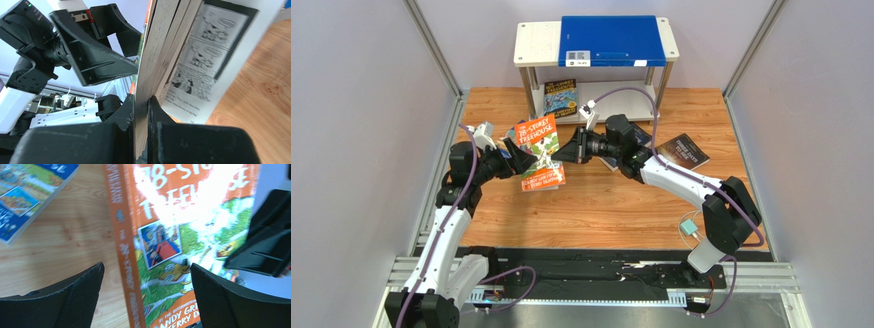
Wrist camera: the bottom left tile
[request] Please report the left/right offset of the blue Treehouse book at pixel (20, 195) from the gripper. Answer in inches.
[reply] 8.1 in to the left, approximately.
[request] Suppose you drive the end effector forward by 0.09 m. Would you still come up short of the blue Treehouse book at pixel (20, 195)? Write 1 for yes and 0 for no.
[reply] 1
